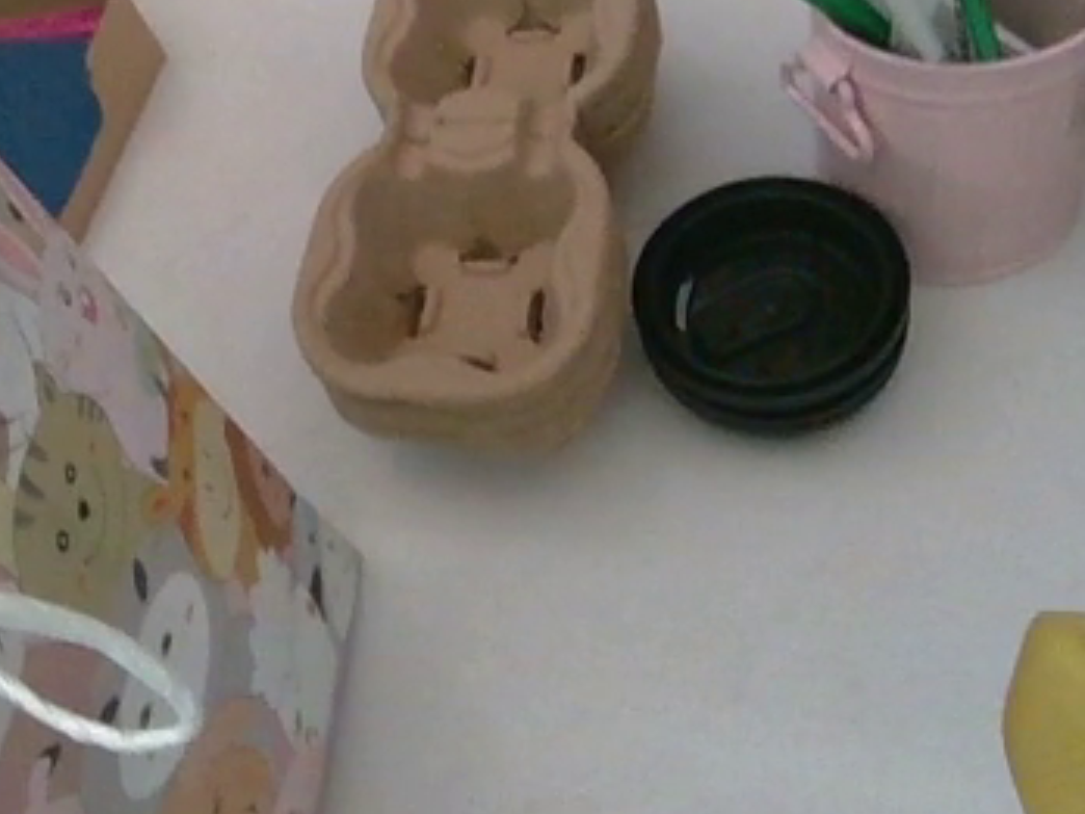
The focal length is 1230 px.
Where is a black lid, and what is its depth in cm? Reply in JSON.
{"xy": [777, 279], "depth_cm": 42.9}
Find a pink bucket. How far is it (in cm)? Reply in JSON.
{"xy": [971, 154], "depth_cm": 38.1}
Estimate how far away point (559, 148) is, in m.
0.423
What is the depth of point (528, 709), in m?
0.395
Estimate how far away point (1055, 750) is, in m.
0.089
